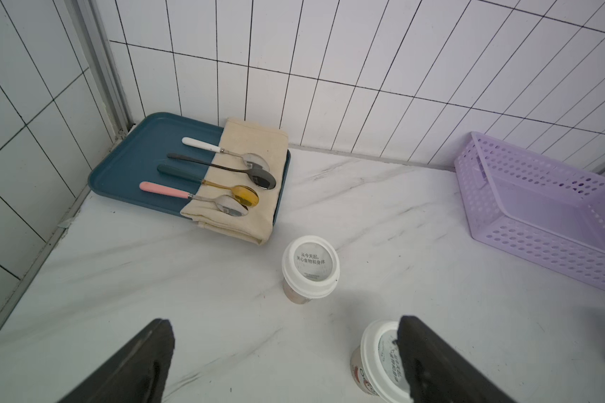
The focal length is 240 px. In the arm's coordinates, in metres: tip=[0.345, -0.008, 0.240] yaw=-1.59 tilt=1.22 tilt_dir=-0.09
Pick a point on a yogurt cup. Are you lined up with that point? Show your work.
Yogurt cup: at (309, 257)
Going straight down, the gripper lands at: (236, 389)
Offset right in the image ≈ 0.074 m
Offset up in the image ≈ 0.118 m
Image right, in the arm's axes = (cos(yaw), sin(yaw)) = (cos(-1.59), sin(-1.59)) = (-0.019, -1.000)
Image up, in the arm's axes = (-sin(yaw), cos(yaw)) = (1.000, -0.019)
Move = offset right × image right + offset up × image up = 0.074 × (-0.019, -1.000) + 0.118 × (1.000, -0.019) = (0.117, -0.076) m
Target = tip + move = (0.345, -0.008) + (0.117, -0.076) = (0.462, -0.084) m
Length of the move = √(0.117² + (-0.076)²) = 0.140 m
Lined up (within 0.02 m)? 0.140 ≥ 0.02, so no
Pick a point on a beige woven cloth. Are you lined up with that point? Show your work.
Beige woven cloth: at (246, 137)
Going straight down, the gripper lands at: (236, 389)
Offset right in the image ≈ -0.023 m (as if seen from straight overhead; perspective puts the point's pixel right of the landing spot)
Offset up in the image ≈ 0.377 m
Image right, in the arm's axes = (cos(yaw), sin(yaw)) = (cos(-1.59), sin(-1.59)) = (-0.019, -1.000)
Image up, in the arm's axes = (-sin(yaw), cos(yaw)) = (1.000, -0.019)
Move = offset right × image right + offset up × image up = -0.023 × (-0.019, -1.000) + 0.377 × (1.000, -0.019) = (0.377, 0.016) m
Target = tip + move = (0.345, -0.008) + (0.377, 0.016) = (0.722, 0.008) m
Length of the move = √(0.377² + 0.016²) = 0.377 m
Lined up (within 0.02 m)? 0.377 ≥ 0.02, so no
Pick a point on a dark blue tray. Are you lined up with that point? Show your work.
Dark blue tray: at (127, 167)
Going straight down, the gripper lands at: (236, 389)
Offset right in the image ≈ -0.221 m
Offset up in the image ≈ 0.287 m
Image right, in the arm's axes = (cos(yaw), sin(yaw)) = (cos(-1.59), sin(-1.59)) = (-0.019, -1.000)
Image up, in the arm's axes = (-sin(yaw), cos(yaw)) = (1.000, -0.019)
Move = offset right × image right + offset up × image up = -0.221 × (-0.019, -1.000) + 0.287 × (1.000, -0.019) = (0.291, 0.216) m
Target = tip + move = (0.345, -0.008) + (0.291, 0.216) = (0.636, 0.208) m
Length of the move = √(0.291² + 0.216²) = 0.362 m
Lined up (within 0.02 m)? 0.362 ≥ 0.02, so no
